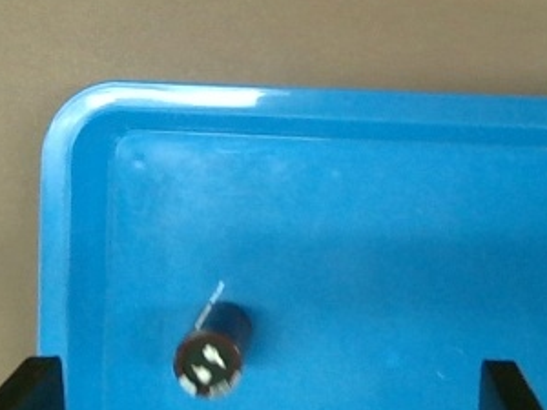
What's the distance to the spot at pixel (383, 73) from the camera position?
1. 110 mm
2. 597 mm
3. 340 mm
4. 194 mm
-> 3
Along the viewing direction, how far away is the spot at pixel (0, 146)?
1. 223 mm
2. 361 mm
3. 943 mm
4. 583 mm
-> 2
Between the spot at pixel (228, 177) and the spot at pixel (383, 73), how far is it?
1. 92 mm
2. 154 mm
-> 1
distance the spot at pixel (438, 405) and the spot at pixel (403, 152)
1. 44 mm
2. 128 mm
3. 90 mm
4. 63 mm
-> 2
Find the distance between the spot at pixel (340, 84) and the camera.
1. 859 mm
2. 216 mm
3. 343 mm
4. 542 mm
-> 3
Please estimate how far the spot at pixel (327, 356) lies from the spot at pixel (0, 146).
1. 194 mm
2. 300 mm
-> 1
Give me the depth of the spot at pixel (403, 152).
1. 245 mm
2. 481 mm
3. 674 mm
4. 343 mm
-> 4
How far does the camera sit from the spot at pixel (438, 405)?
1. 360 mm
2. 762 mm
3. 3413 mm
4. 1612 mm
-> 1
